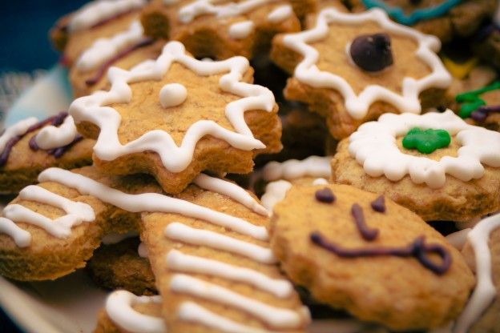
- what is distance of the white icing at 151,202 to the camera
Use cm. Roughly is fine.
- Close to 27 centimetres.
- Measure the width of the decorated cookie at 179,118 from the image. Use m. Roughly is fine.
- I'd say 0.06 metres.
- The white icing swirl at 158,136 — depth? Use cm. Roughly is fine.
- Maybe 27 centimetres.
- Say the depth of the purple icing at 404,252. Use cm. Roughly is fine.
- It's about 24 centimetres away.
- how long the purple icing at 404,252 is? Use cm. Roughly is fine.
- That's around 4 centimetres.
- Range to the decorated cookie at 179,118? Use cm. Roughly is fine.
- It's 28 centimetres away.
